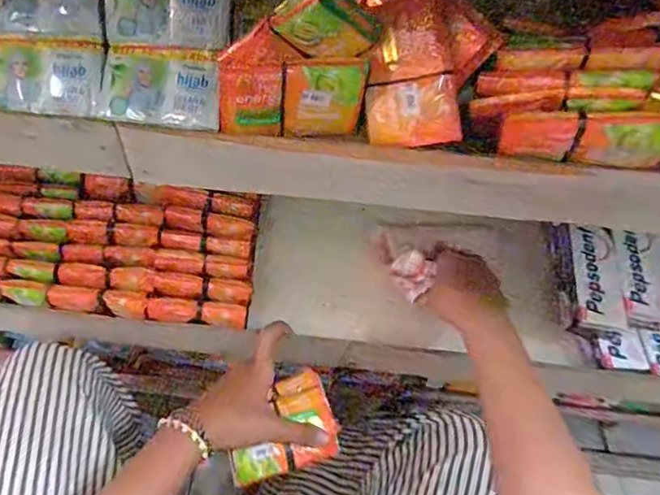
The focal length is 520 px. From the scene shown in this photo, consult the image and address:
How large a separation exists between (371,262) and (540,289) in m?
0.18

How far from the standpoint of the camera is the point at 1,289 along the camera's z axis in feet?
1.61

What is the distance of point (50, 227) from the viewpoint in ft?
1.73

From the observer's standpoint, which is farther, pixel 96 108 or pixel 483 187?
pixel 483 187

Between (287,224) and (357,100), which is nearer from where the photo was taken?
(357,100)

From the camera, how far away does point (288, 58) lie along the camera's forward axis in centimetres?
32.8

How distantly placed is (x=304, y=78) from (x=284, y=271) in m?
0.32

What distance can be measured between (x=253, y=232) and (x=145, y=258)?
0.391 feet

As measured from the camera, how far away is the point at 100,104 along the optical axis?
1.135 feet

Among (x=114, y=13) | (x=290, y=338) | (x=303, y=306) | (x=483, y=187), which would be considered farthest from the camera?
(x=303, y=306)

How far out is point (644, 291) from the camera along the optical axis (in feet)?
1.96

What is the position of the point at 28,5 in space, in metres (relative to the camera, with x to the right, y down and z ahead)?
(-0.212, -0.170, 0.319)

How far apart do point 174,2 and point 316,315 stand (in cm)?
37.1

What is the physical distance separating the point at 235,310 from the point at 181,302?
0.181 ft

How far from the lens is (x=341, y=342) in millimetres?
558

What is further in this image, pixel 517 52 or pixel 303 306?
pixel 303 306

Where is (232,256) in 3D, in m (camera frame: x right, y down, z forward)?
(-0.104, 0.008, 0.542)

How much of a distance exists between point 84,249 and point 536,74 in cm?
45.1

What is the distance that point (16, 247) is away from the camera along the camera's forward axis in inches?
20.02

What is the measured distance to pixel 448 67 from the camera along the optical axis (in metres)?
0.34

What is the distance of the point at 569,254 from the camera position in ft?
1.99

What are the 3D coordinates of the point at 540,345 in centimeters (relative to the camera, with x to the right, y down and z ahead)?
(22.6, 10.2, 62.4)

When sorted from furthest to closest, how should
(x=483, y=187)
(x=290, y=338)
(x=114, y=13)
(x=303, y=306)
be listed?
1. (x=303, y=306)
2. (x=290, y=338)
3. (x=483, y=187)
4. (x=114, y=13)
